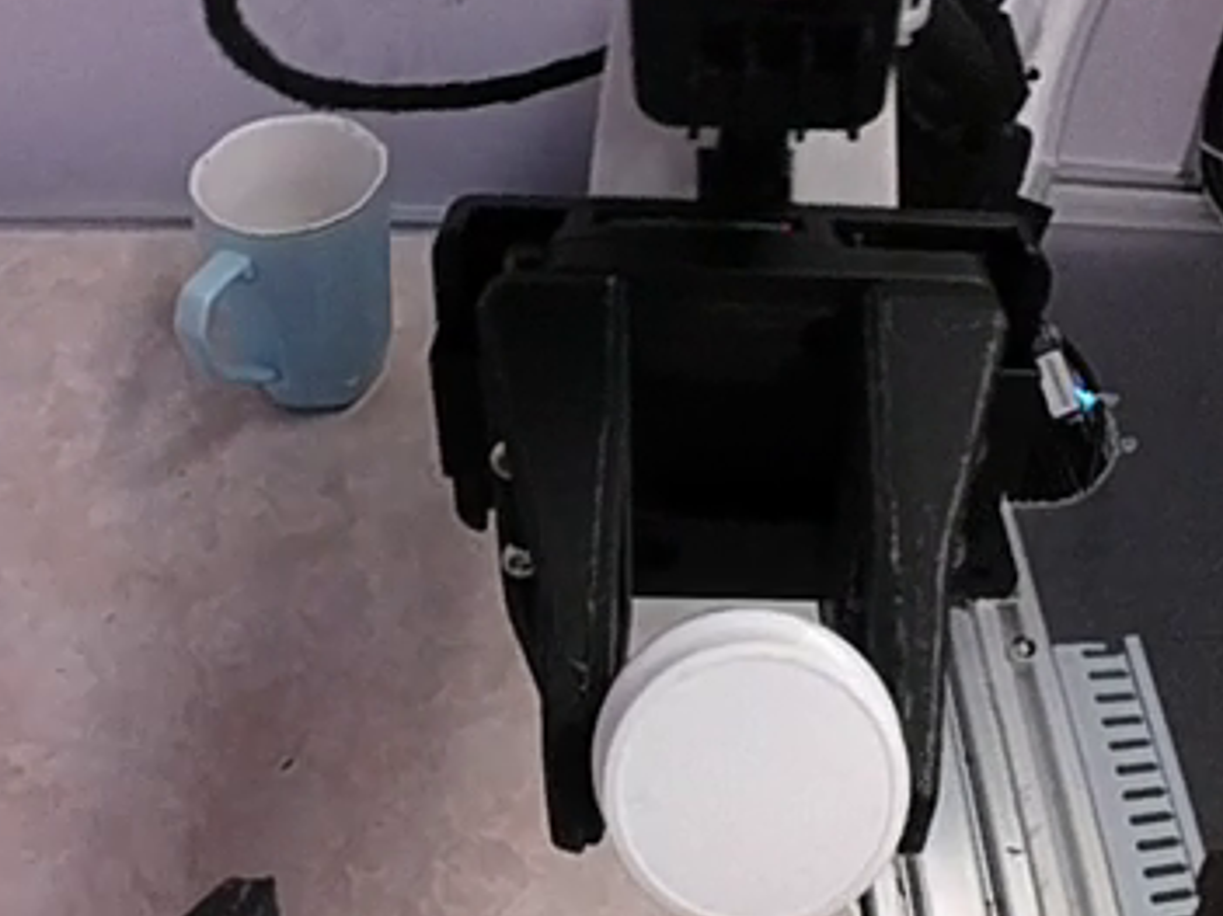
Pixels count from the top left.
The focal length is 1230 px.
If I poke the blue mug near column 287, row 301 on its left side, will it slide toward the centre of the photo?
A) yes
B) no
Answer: A
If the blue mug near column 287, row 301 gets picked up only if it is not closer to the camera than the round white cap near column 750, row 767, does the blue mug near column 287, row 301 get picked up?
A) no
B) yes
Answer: B
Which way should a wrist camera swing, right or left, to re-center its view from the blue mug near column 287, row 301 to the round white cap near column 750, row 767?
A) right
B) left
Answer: A
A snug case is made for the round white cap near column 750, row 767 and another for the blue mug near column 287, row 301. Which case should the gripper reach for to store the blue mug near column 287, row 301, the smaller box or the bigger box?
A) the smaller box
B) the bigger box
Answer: B
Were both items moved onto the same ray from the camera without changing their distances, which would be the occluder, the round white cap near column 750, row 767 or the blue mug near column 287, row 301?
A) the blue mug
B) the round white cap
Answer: B
